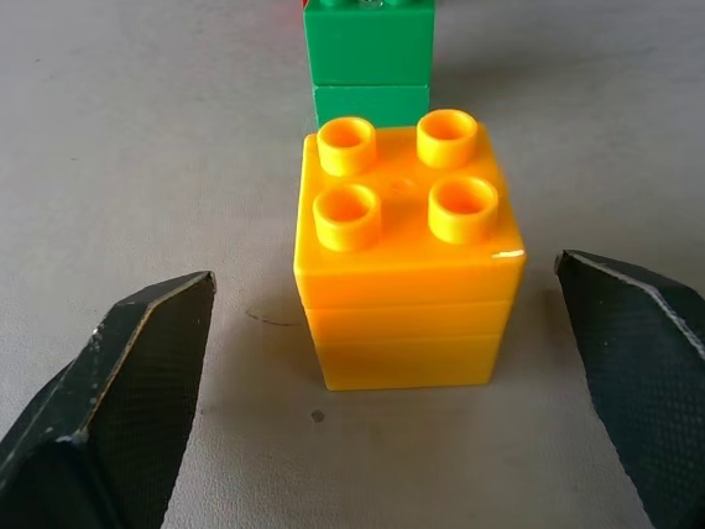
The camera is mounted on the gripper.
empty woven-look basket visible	nope
green cube (x, y)	column 371, row 43
